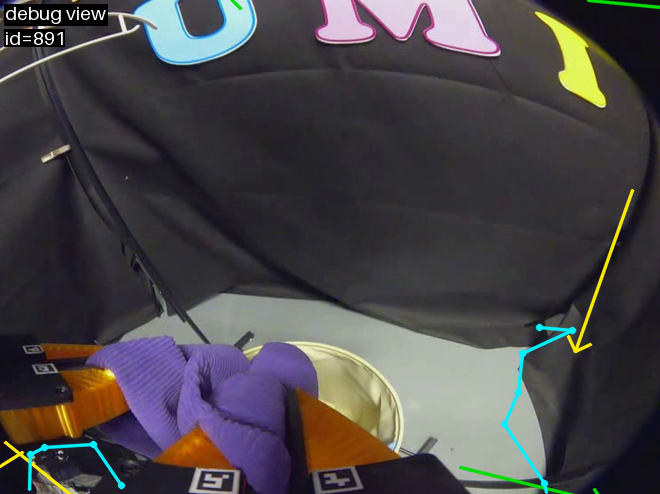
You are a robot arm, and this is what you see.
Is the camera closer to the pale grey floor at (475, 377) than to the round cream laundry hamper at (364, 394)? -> No.
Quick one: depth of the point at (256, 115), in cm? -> 57
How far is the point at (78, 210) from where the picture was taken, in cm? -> 70
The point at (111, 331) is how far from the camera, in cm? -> 93
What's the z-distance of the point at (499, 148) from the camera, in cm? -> 49
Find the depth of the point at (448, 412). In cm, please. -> 70
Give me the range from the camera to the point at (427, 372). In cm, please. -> 82
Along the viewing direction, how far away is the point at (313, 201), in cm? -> 71
